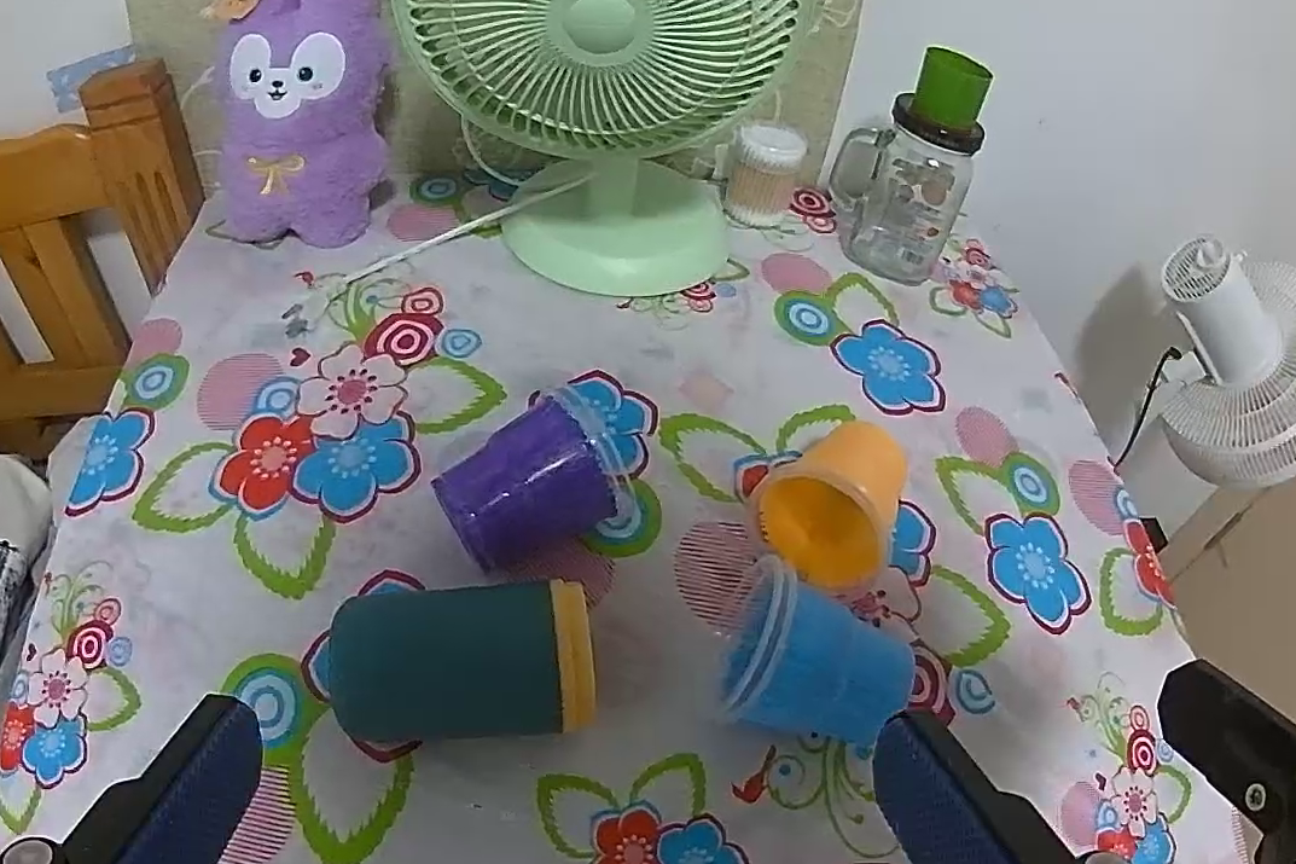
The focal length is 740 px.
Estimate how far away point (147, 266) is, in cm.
58.4
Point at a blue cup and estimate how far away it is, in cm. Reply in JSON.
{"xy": [811, 668], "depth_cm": 28.4}
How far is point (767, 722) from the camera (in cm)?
29.8
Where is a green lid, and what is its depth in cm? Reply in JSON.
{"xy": [953, 87], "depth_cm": 41.2}
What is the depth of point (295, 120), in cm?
45.2
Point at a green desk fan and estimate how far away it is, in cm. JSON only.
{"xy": [605, 46], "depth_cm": 32.1}
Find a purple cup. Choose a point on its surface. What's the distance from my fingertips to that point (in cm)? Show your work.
Where the fingertips would meet: at (560, 681), depth ≈ 13.1 cm
Purple cup: at (527, 481), depth ≈ 33.9 cm
Ahead = object depth − fingertip depth = 33.9 − 13.1 = 20.8 cm
Right of the fingertips ≈ -1.6 cm
Down from the fingertips ≈ -3.8 cm
Distance = √(ahead² + right² + down²) = √(20.8² + (-1.6)² + (-3.8)²) = 21.2 cm
